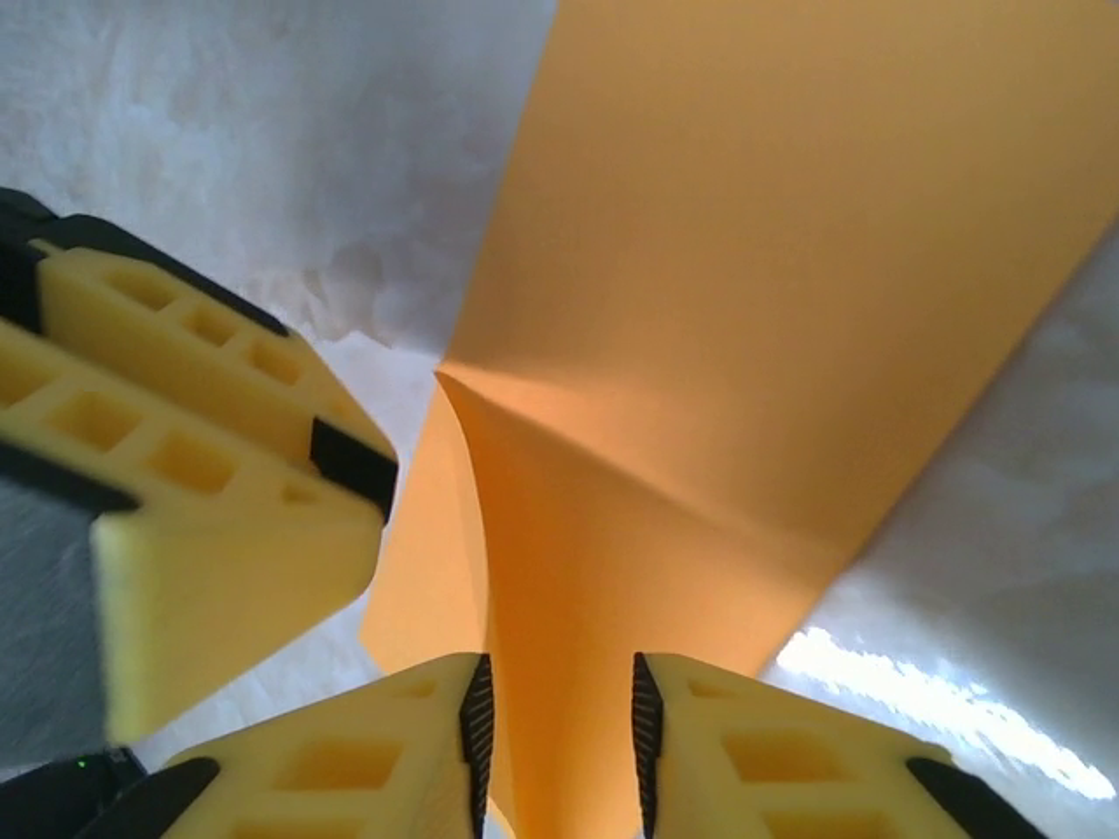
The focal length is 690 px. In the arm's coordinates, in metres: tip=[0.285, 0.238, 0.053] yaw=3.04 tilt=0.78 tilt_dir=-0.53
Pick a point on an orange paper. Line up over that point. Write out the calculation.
Orange paper: pixel (787, 222)
Spot straight below the gripper: (721, 593)
Gap right in the picture ≈ 0.010 m
Gap up in the picture ≈ 0.064 m
Picture right, in the arm's axes = (cos(yaw), sin(yaw)) = (cos(3.04), sin(3.04)) = (-0.995, 0.101)
Picture up, in the arm's axes = (-sin(yaw), cos(yaw)) = (-0.101, -0.995)
Move = gap right · picture right + gap up · picture up = 0.010 · (-0.995, 0.101) + 0.064 · (-0.101, -0.995) = (-0.016, -0.063) m
Target = tip + move = (0.285, 0.238) + (-0.016, -0.063) = (0.269, 0.175) m
Distance to move = √((-0.016)² + (-0.063)²) = 0.065 m
Lined up before moving (within 0.02 m)? 0.065 ≥ 0.02, so no
